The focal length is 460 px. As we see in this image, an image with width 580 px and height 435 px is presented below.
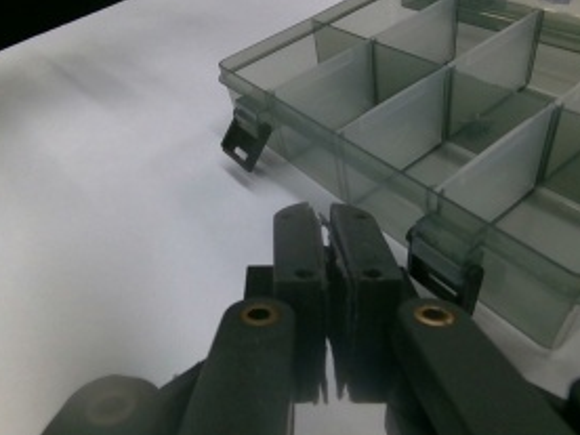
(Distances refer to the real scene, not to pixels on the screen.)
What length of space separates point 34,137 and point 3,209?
7.3 centimetres

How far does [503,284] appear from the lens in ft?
0.456

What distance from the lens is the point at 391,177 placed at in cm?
15.7

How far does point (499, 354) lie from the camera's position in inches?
2.39

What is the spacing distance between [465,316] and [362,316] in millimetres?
16

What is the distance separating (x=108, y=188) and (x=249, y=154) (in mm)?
86

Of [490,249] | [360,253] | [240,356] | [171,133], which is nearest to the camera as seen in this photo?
[240,356]

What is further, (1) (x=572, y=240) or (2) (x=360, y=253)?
(1) (x=572, y=240)

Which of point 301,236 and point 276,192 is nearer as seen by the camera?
point 301,236

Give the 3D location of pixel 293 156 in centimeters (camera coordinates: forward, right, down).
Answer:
(22.1, 0.2, -2.9)

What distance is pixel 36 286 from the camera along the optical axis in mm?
207

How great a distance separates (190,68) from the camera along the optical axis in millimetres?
335

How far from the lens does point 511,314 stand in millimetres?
146

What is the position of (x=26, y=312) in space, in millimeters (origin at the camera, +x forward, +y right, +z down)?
(197, -116, 42)

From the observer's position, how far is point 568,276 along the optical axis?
11.6cm

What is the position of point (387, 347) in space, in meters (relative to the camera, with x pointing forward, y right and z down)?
(0.076, 0.016, 0.022)

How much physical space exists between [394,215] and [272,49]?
0.129 m

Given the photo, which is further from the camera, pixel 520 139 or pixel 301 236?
pixel 520 139

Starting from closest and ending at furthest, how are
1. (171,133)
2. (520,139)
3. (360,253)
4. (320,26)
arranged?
(360,253) < (520,139) < (320,26) < (171,133)

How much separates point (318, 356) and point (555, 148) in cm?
14.5

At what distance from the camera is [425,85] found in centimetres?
19.1

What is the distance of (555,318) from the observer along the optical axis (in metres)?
0.129

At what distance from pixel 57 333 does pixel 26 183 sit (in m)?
0.124
